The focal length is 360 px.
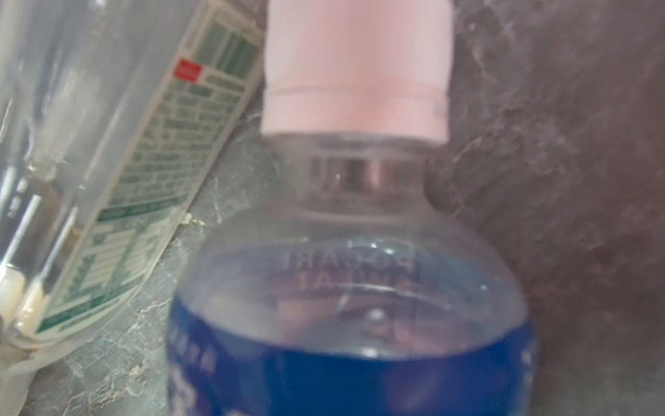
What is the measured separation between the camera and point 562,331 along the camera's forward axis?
0.298ft

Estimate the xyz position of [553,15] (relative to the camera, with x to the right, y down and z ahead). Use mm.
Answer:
(50, -40, 84)

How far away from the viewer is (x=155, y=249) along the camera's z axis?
10.4 cm

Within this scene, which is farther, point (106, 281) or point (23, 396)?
point (23, 396)

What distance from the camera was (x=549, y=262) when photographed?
9.0 cm

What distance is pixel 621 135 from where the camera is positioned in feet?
0.274

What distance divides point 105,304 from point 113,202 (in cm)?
3.4

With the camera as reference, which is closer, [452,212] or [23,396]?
[452,212]

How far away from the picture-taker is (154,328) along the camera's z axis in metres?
0.118

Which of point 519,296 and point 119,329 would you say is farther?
point 119,329

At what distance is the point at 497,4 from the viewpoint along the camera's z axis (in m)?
0.086

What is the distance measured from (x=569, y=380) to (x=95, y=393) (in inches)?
6.10

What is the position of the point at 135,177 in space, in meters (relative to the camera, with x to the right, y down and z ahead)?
(-0.041, -0.006, 0.077)

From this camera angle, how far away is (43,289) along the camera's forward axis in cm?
7.2

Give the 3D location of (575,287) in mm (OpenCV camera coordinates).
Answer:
(62, 19, 89)

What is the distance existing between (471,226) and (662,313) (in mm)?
50

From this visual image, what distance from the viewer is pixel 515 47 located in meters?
0.086

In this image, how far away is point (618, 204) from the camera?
85mm

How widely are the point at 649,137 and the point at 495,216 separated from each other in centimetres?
3.6

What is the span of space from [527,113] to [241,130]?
7.3 cm
